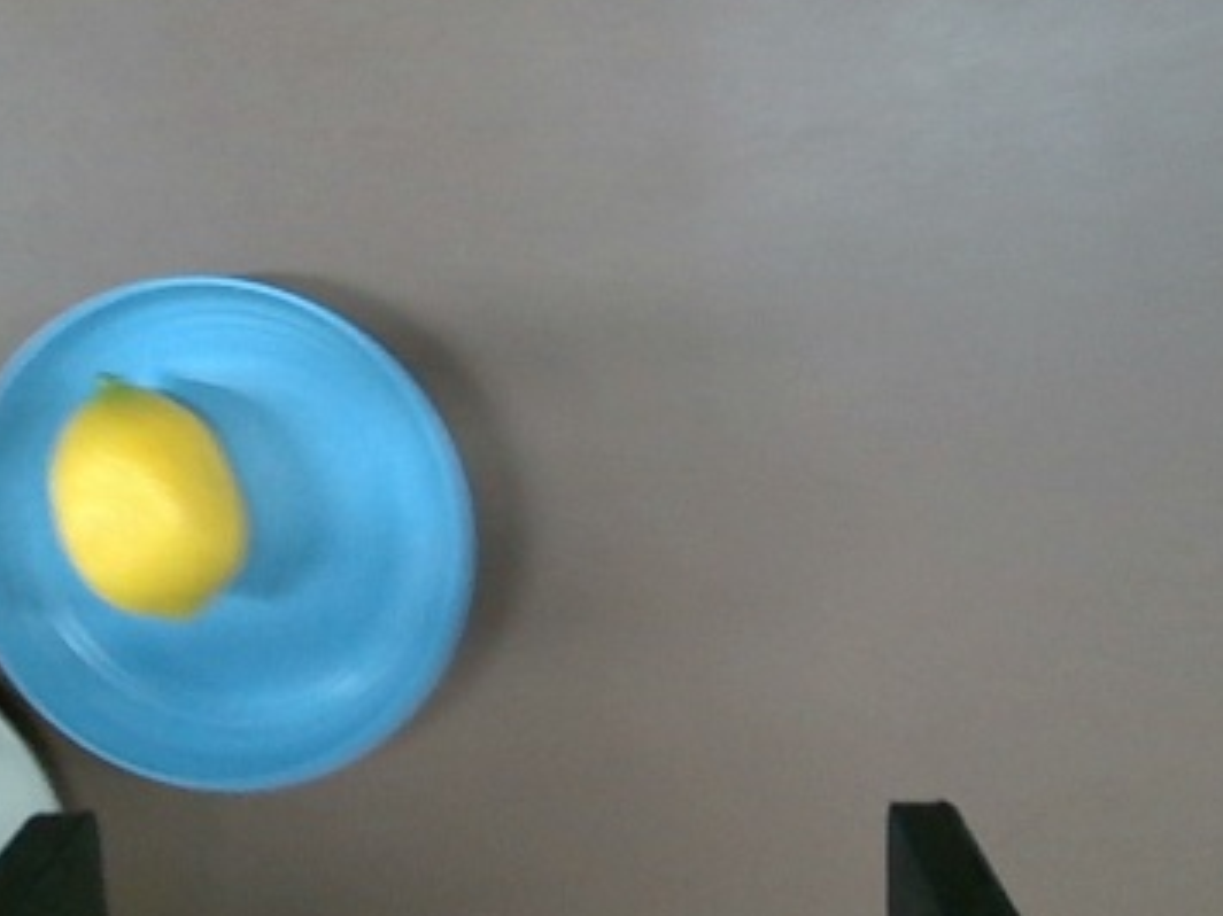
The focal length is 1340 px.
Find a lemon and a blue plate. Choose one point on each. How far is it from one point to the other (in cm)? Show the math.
Lemon: pixel (146, 497), depth: about 46.5 cm
Blue plate: pixel (315, 659), depth: about 51.9 cm
Offset in the image plane: about 8.4 cm
Depth offset = 51.9 - 46.5 = 5.4 cm
Total distance = sqrt(offset in the image plane^2 + depth offset^2) = sqrt(8.4^2 + 5.4^2) = 10.0 cm
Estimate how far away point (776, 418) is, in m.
0.50
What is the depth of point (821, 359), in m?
0.50
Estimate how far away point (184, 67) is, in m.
0.51
